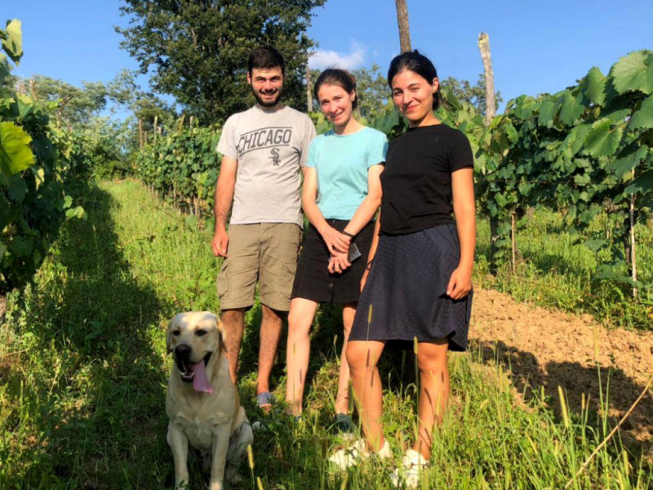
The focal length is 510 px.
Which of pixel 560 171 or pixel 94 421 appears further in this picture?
pixel 560 171

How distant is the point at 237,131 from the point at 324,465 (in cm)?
221

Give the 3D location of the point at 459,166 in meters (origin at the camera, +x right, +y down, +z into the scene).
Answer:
(0.62, -0.37, 2.39)

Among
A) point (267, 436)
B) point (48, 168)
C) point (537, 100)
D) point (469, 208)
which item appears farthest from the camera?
point (537, 100)

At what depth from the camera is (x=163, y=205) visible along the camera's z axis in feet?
47.7

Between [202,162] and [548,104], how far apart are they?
7.77 meters

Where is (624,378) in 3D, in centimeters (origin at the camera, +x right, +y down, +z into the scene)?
(203, 91, 348)

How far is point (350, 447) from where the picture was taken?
9.02 ft

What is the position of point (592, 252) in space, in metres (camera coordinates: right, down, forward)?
(3.88, 0.11, 7.49)

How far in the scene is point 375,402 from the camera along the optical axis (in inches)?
101

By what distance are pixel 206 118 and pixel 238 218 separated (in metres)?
31.0

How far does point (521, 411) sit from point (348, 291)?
3.76 ft

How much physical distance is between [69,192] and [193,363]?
683cm

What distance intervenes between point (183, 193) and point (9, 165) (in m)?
10.8

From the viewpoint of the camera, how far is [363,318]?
256cm

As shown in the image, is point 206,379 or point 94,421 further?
point 94,421

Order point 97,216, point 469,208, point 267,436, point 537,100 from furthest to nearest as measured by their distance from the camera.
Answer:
1. point 97,216
2. point 537,100
3. point 267,436
4. point 469,208

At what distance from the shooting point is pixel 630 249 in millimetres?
5466

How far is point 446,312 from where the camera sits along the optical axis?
2.39 metres

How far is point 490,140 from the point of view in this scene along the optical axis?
5.53 m

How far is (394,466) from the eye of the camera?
2.38 m

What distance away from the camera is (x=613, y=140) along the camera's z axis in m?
1.91

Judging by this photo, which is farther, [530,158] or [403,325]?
[530,158]
